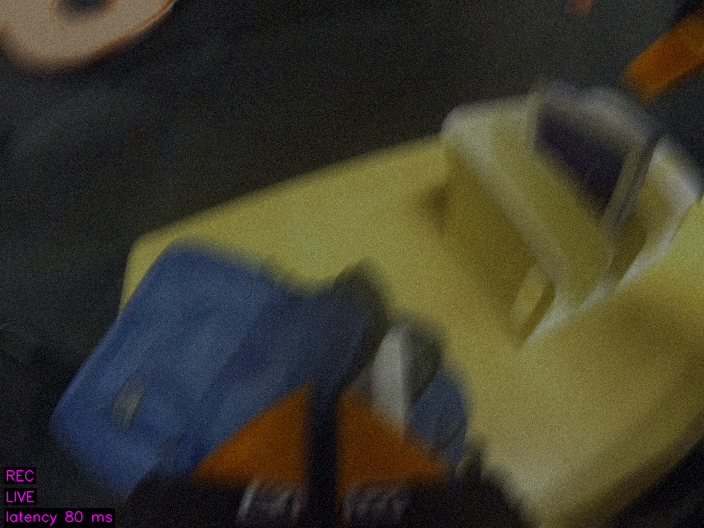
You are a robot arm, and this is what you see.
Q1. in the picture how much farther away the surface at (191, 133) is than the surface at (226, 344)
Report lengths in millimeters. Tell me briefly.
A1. 130 mm, approximately.

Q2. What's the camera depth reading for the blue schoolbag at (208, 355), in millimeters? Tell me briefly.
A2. Looks like 294 mm.

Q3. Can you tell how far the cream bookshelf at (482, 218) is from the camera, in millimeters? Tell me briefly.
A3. The depth is 351 mm.

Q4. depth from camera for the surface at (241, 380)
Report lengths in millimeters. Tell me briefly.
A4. Its depth is about 278 mm.

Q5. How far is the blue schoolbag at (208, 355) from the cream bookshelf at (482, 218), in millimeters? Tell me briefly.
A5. I'd say 328 mm.

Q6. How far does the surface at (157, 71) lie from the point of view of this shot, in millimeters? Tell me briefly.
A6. The depth is 326 mm.

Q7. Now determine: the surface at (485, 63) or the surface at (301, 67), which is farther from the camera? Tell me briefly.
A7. The surface at (485, 63) is the farther one.

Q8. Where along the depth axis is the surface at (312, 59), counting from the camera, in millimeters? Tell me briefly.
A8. Somewhere near 404 mm.

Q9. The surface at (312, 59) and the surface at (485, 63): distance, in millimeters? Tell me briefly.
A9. Estimated: 341 mm.

